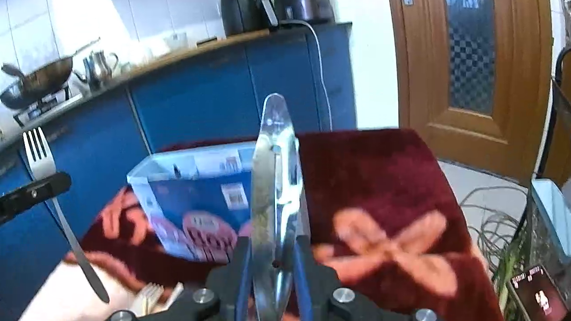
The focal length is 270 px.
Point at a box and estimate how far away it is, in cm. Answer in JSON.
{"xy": [193, 195], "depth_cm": 25.3}
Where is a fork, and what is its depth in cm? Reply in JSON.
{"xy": [40, 158], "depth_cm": 18.0}
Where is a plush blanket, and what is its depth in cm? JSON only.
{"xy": [386, 221], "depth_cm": 30.8}
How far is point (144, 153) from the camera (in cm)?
80.9
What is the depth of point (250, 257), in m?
0.101
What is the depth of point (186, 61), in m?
0.822
